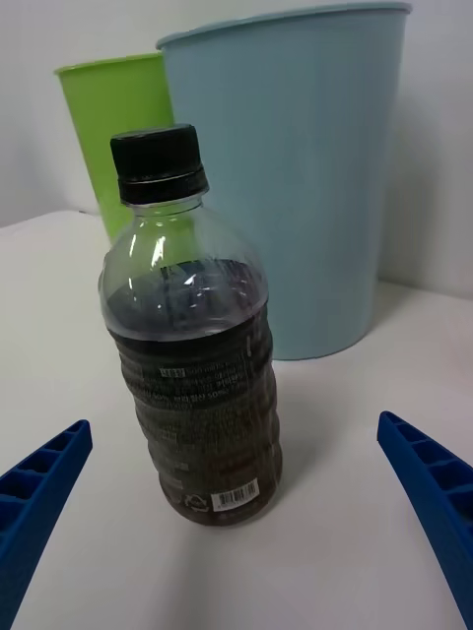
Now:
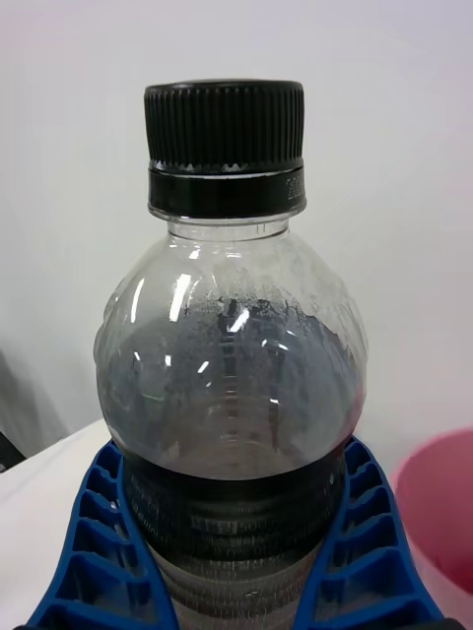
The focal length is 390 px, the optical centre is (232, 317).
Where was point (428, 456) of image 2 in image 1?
out of view
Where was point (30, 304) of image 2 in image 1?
out of view
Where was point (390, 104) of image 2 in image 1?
out of view
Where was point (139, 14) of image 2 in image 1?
out of view
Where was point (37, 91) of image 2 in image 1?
out of view
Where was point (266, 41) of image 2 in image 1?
out of view
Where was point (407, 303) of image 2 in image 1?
out of view
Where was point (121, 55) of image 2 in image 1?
out of view
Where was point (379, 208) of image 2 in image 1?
out of view
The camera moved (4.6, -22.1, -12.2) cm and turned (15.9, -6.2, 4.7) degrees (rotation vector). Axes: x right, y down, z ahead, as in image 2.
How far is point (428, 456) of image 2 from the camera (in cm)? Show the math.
Same point in image 1: out of view, so can't triangulate
Depth by eye ≈ 29.6 cm
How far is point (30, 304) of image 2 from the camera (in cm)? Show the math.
Same point in image 1: out of view, so can't triangulate
Depth by eye ≈ 110.2 cm
